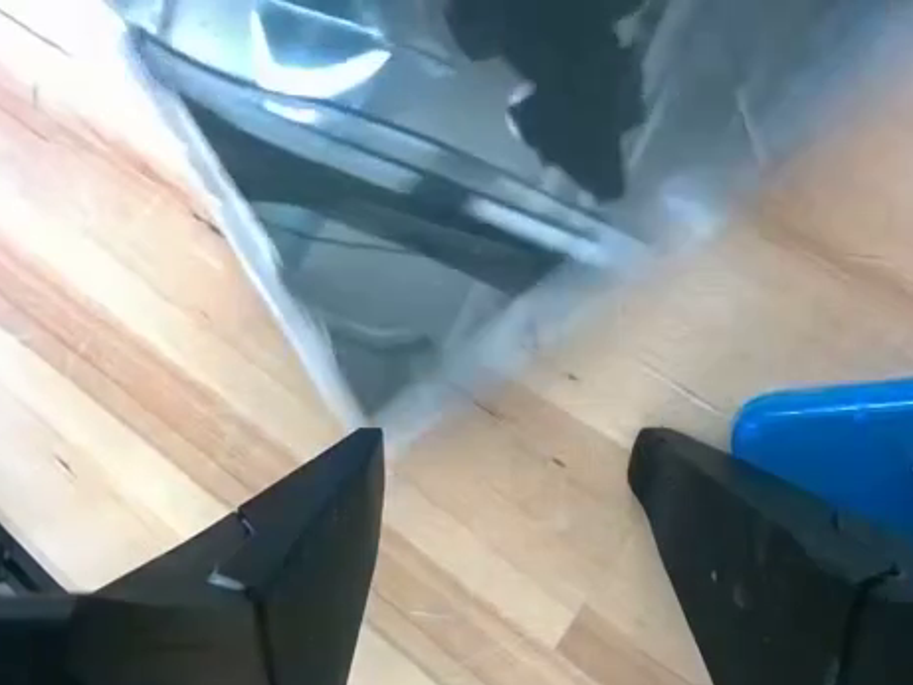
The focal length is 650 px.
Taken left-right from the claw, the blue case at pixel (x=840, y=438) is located 4 cm to the right.
